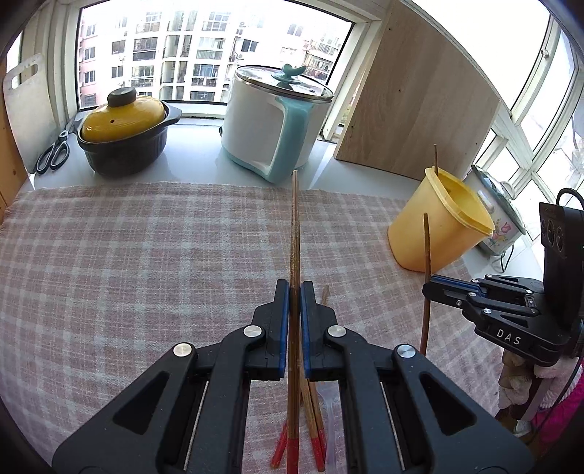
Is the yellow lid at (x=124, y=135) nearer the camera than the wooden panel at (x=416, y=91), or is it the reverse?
The yellow lid
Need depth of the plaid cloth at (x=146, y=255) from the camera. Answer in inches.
8.5 inches
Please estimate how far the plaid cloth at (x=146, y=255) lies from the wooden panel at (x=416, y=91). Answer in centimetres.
59.4 centimetres
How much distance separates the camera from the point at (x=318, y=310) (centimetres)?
9.4 centimetres
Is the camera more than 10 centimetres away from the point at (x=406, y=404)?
No
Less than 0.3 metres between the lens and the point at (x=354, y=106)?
No
